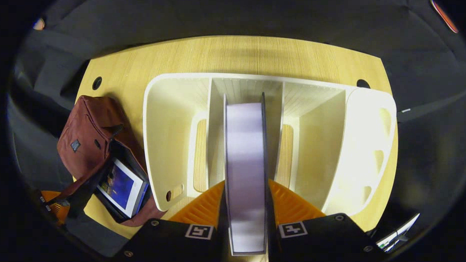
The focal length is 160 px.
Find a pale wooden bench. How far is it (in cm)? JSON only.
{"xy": [240, 52], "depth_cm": 37.9}
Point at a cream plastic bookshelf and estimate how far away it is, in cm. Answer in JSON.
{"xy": [171, 133], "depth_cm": 25.0}
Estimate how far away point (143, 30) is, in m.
0.28
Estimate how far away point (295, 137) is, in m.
0.33
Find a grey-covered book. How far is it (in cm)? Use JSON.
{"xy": [244, 173], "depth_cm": 12.6}
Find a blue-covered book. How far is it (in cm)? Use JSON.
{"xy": [122, 186], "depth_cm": 27.4}
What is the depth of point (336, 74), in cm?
36.5
